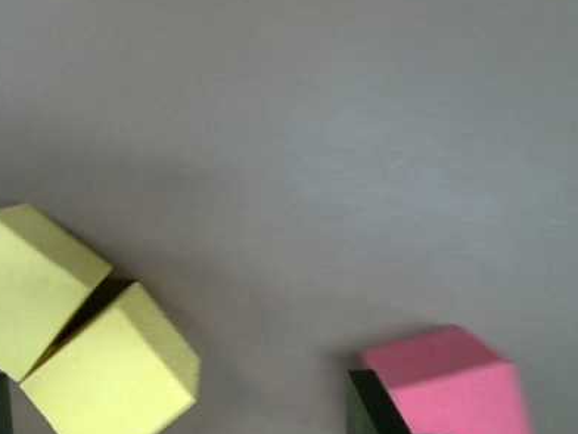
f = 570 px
In the camera image, does the pink block near x=451, y=386 fail to be on the gripper's right?
Answer: no
If a tool sweeps the yellow block near x=120, y=381 leftward in the camera image, does the yellow block near x=120, y=381 get closer to the pink block near x=451, y=386?
Answer: no
